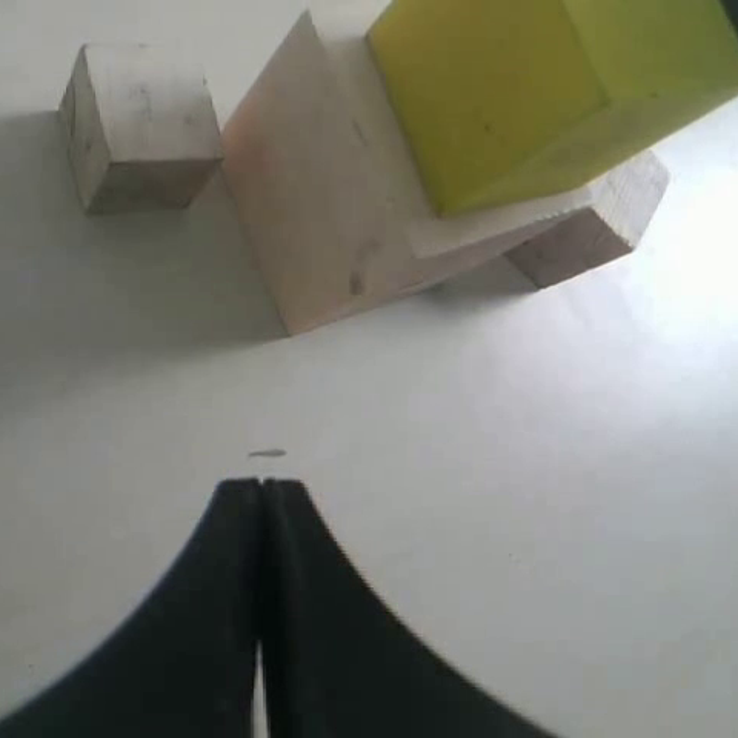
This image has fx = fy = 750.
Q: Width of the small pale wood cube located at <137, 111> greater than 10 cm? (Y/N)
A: N
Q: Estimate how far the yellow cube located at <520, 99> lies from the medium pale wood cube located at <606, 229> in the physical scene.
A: 13.5 cm
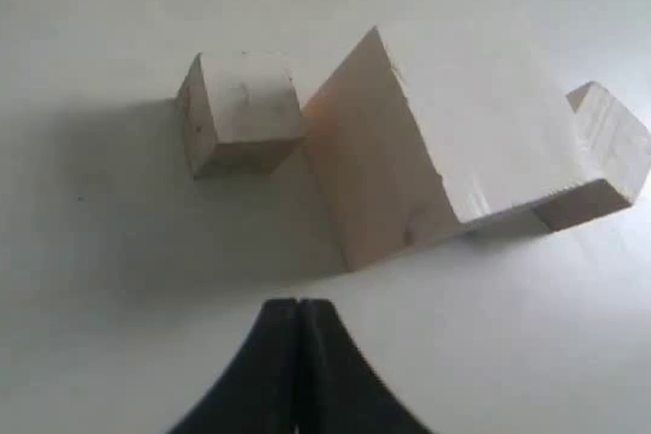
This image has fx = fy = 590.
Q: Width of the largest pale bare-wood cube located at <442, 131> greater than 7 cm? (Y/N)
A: Y
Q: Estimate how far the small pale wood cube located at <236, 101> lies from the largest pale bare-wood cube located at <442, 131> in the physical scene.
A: 7.9 cm
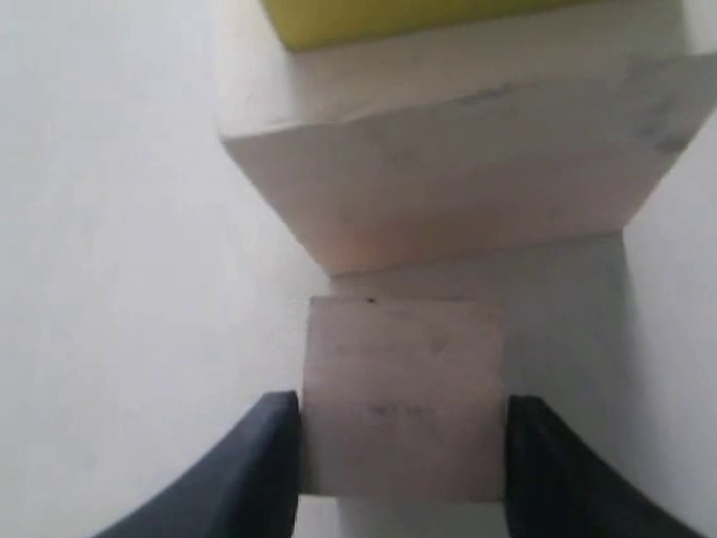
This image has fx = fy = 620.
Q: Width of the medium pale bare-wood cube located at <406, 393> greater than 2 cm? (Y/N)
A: Y
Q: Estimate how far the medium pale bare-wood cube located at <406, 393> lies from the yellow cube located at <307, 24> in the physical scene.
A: 6.5 cm
